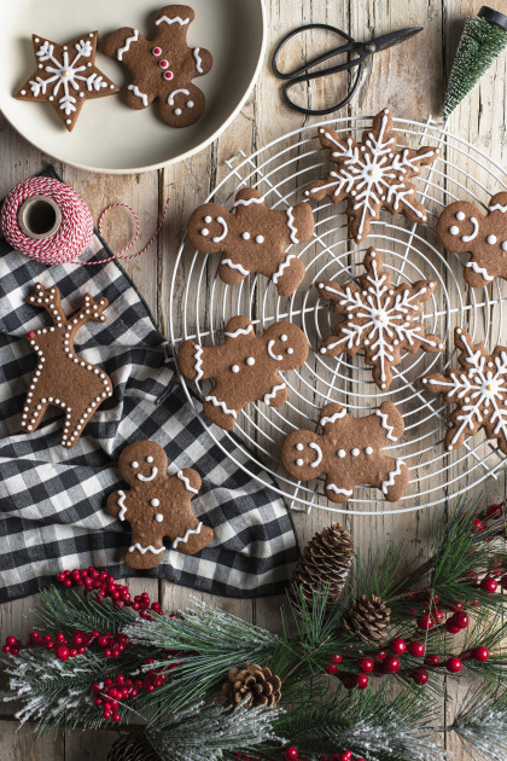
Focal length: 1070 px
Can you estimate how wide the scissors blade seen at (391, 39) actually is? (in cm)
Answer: 1.0 cm
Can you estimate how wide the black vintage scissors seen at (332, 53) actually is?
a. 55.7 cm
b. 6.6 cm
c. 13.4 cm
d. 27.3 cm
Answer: b
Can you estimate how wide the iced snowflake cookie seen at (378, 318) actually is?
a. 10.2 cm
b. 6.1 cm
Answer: a
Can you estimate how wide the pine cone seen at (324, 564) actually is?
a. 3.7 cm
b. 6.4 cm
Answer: a
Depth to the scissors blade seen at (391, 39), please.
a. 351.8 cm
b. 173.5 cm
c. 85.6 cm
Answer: c
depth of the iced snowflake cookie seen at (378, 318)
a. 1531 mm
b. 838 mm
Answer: b
